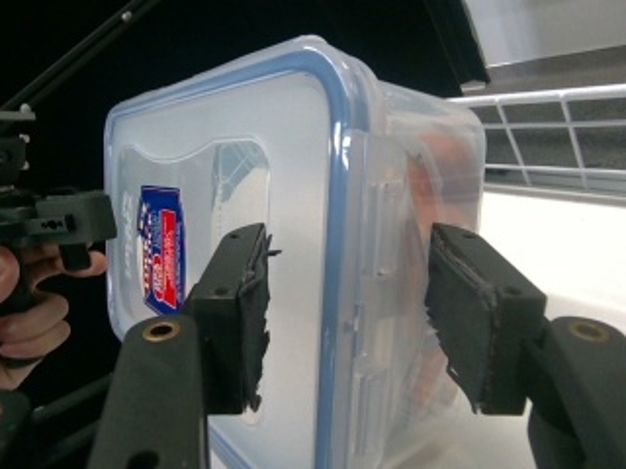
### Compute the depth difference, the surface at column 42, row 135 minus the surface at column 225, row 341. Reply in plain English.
Behind the surface at column 225, row 341, at a greater camera distance, sits the surface at column 42, row 135, by 932 mm.

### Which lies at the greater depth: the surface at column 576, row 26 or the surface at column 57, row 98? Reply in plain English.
For the surface at column 576, row 26 versus the surface at column 57, row 98, the deeper object is the surface at column 576, row 26.

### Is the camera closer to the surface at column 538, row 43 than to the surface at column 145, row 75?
No

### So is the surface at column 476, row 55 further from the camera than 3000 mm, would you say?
No

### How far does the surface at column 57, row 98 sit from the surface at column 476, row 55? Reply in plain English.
The distance separating the surface at column 476, row 55 and the surface at column 57, row 98 is roughly 1577 mm.

